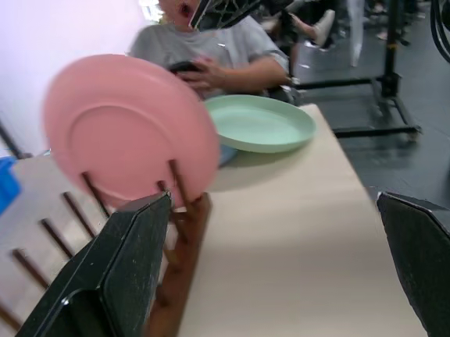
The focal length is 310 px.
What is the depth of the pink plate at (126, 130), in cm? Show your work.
Physical size ≈ 17.9 cm
Opposite edges: (45, 130), (215, 130)
Size in the image = 215 - 45 = 170 px
Distance from the camera = focal length × physical size / size in the image = 310 × 17.9 / 170 = 32.6 cm
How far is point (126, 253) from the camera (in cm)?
6.9
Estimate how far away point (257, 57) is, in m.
0.918
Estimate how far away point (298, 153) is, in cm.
47.2
